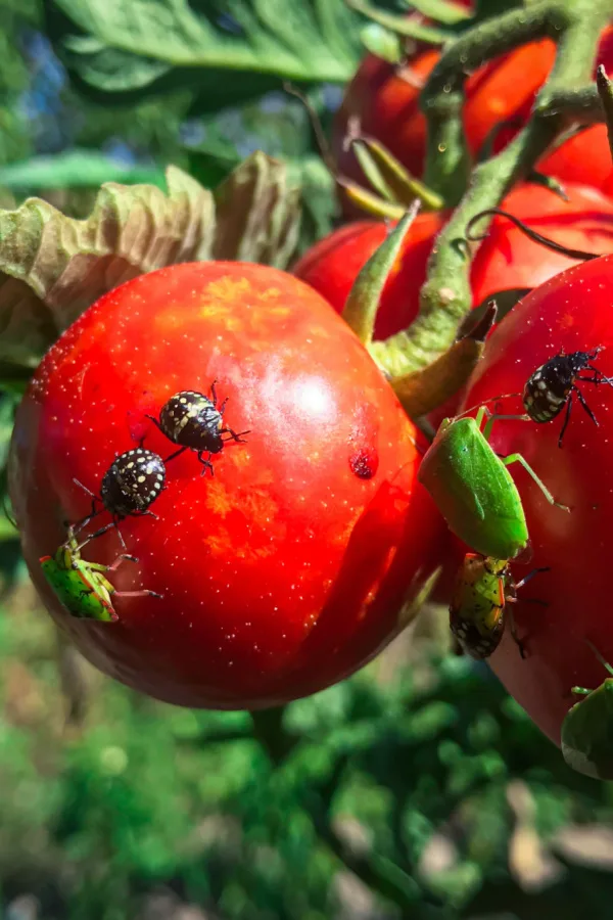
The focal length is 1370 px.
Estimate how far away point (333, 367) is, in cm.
13.7
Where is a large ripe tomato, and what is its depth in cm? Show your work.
Pixel: (265, 502)
Edge pixels: (133, 281), (323, 686)
Size in the image = √((323 − 133)² + (686 − 281)²) = 447 px
True size ≈ 4.5 cm
Distance = focal length × true size / size in the image = 1370 × 4.5 / 447 = 13.8 cm
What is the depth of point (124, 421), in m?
0.14
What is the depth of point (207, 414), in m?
0.13
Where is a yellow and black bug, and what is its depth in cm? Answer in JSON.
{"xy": [484, 604], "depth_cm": 13.0}
